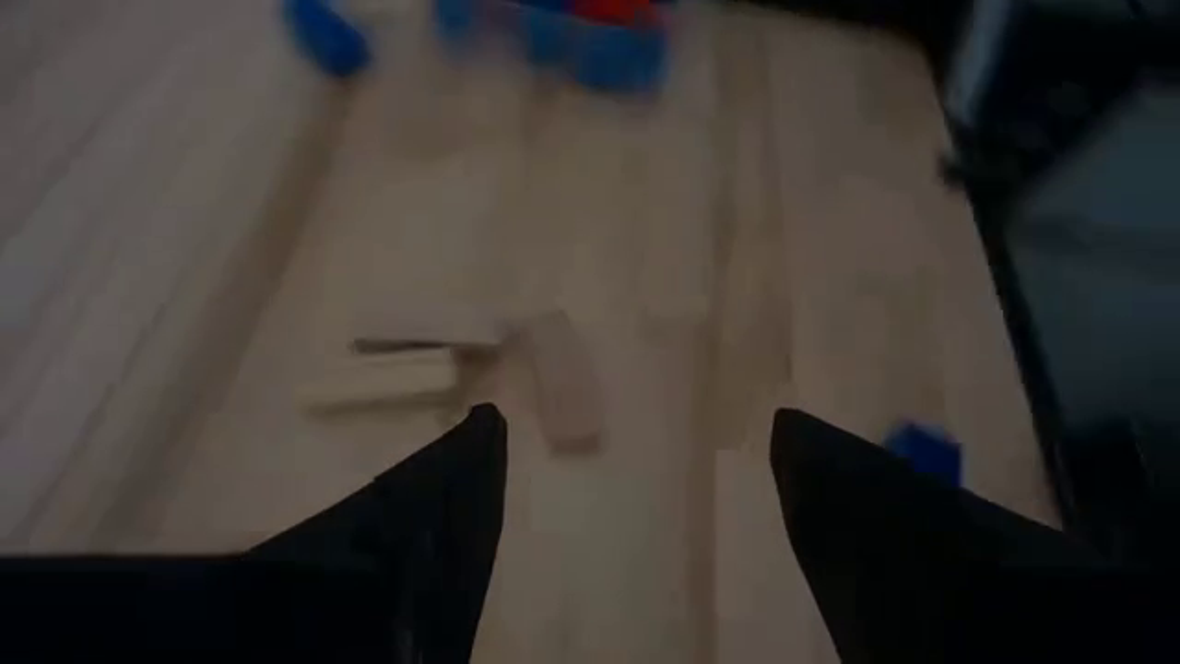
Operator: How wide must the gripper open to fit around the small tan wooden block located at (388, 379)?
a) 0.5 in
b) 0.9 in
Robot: b
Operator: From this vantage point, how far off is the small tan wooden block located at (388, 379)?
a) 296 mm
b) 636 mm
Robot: a
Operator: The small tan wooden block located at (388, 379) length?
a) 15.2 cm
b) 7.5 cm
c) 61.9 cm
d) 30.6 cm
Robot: b
